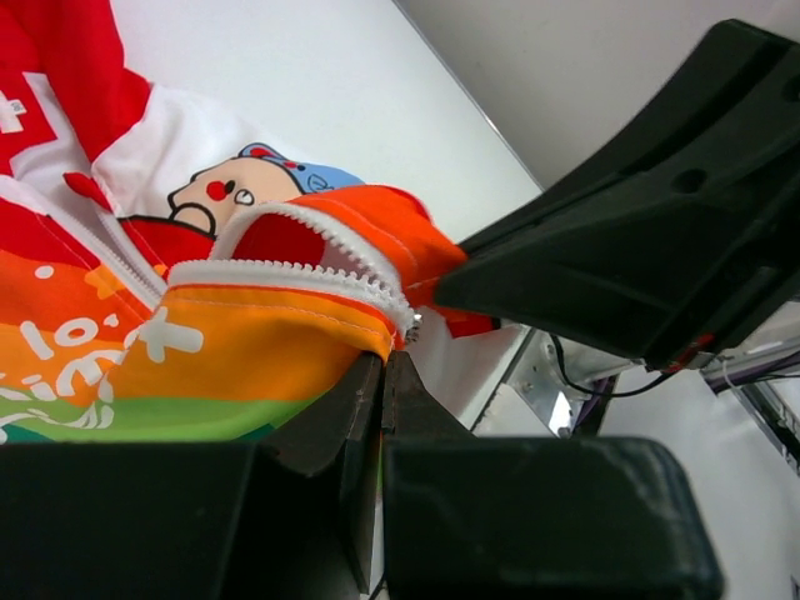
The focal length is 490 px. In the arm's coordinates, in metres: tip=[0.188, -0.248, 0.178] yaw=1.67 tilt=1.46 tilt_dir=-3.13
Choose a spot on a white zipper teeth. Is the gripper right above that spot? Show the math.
White zipper teeth: pixel (300, 278)
Where the gripper would land: (211, 470)
Error right in the picture ≈ -0.033 m, ignoring height (the point only appears right of the landing spot because of the viewpoint)
Error up in the picture ≈ 0.013 m
Picture right, in the arm's axes = (cos(yaw), sin(yaw)) = (cos(1.67), sin(1.67)) = (-0.099, 0.995)
Picture up, in the arm's axes = (-sin(yaw), cos(yaw)) = (-0.995, -0.099)
Move = error right × picture right + error up × picture up = -0.033 × (-0.099, 0.995) + 0.013 × (-0.995, -0.099) = (-0.010, -0.034) m
New position = tip + move = (0.188, -0.248) + (-0.010, -0.034) = (0.178, -0.282) m
Distance to move = √((-0.010)² + (-0.034)²) = 0.035 m
Lined up (within 0.02 m)? 0.035 ≥ 0.02, so no
